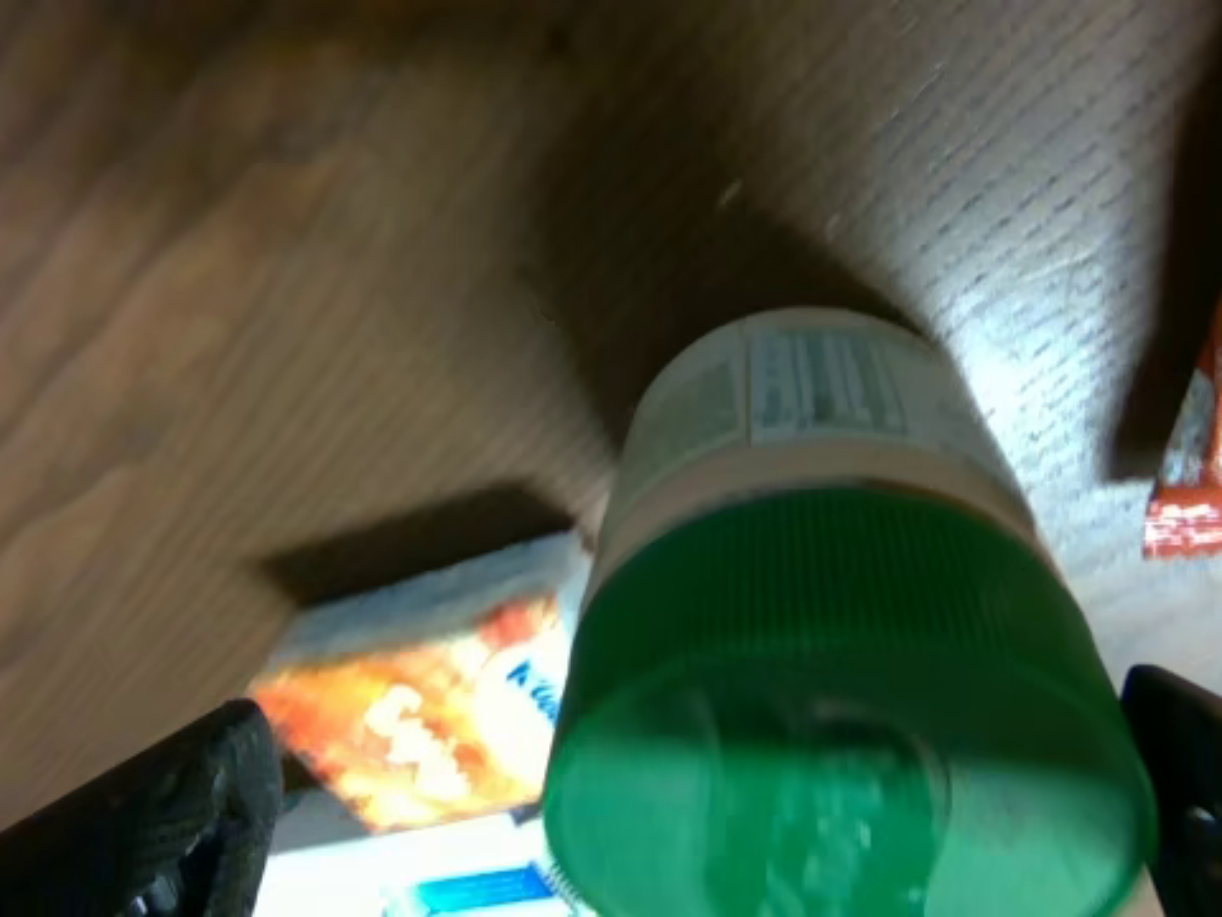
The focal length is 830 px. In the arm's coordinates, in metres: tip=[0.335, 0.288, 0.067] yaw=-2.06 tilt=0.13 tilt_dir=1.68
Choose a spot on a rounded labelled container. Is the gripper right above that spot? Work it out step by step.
Rounded labelled container: pixel (846, 752)
Spot straight below the gripper: (675, 758)
Error right in the picture ≈ 0.017 m
Error up in the picture ≈ 0.013 m
Picture right, in the arm's axes = (cos(yaw), sin(yaw)) = (cos(-2.06), sin(-2.06)) = (-0.470, -0.883)
Picture up, in the arm's axes = (-sin(yaw), cos(yaw)) = (0.883, -0.470)
Move = error right · picture right + error up · picture up = 0.017 · (-0.470, -0.883) + 0.013 · (0.883, -0.470) = (0.003, -0.021) m
Goal = tip + move = (0.335, 0.288) + (0.003, -0.021) = (0.338, 0.267) m
Length of the move = √(0.003² + (-0.021)²) = 0.021 m
Lined up (within 0.02 m)? 0.021 ≥ 0.02, so no
